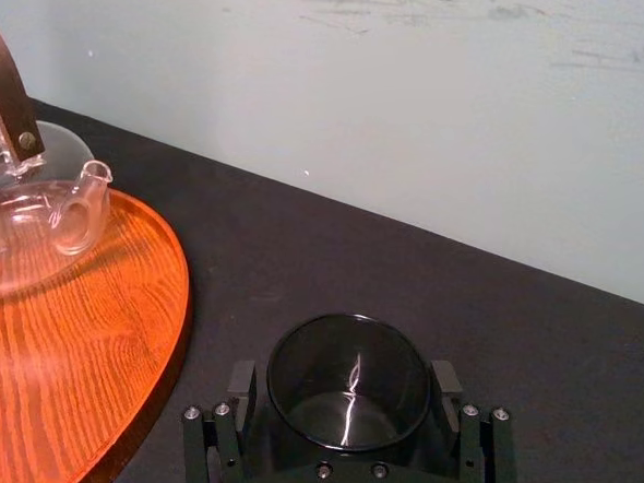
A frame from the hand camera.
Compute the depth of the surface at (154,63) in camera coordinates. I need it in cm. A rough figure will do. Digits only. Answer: 45
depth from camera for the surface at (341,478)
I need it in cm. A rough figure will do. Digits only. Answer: 12
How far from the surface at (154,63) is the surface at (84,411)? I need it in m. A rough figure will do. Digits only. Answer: 0.36
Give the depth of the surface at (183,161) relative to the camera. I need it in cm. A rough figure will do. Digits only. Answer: 46
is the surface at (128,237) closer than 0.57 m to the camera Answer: Yes.
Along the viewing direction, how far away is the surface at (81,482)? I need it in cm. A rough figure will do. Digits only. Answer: 17
